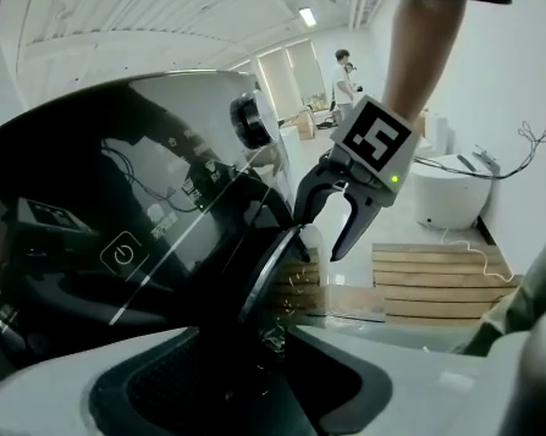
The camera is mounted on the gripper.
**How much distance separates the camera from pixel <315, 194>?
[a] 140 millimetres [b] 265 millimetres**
b

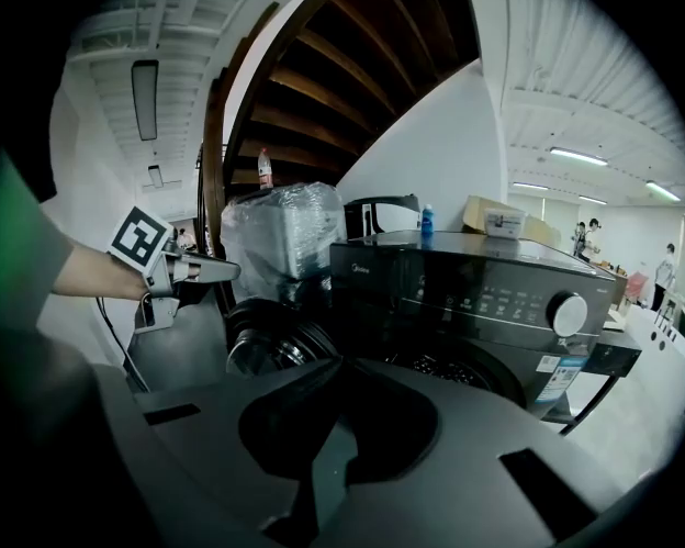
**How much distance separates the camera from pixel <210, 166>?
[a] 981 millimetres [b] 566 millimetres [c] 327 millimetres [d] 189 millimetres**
a

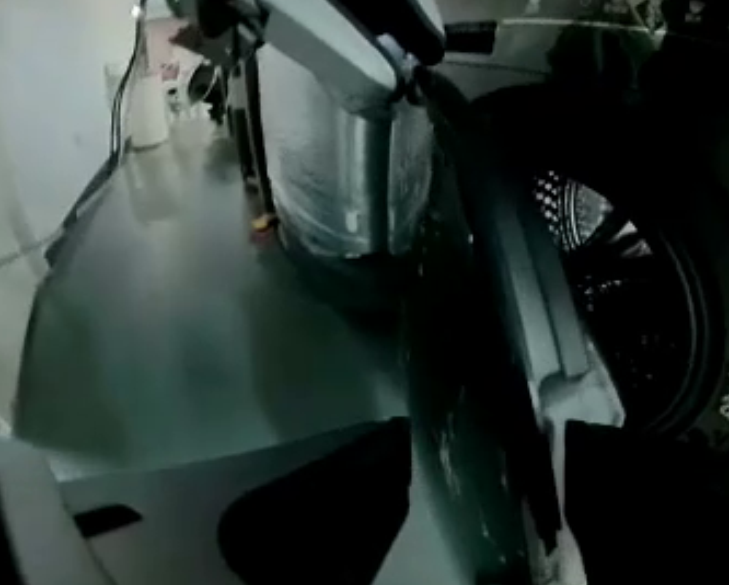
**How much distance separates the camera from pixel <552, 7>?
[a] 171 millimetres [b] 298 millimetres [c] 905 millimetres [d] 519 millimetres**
a

